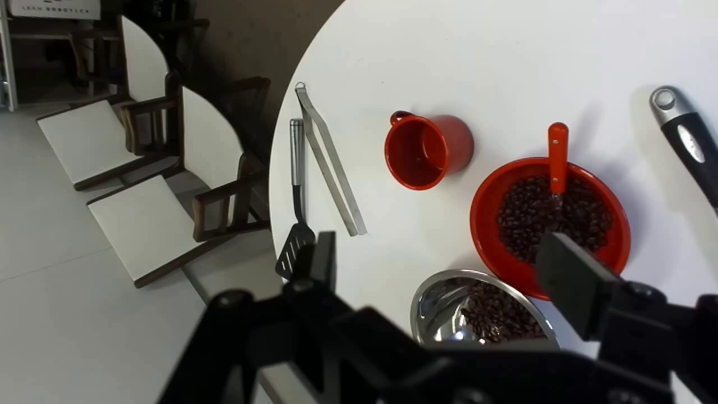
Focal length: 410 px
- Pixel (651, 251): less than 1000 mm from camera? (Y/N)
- Y
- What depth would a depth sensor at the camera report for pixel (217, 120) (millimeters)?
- 1591 mm
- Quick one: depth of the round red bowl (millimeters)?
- 531 mm
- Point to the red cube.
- There isn't a red cube in this view.
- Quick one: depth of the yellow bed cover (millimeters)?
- I can't find the yellow bed cover in this picture.
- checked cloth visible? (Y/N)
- N
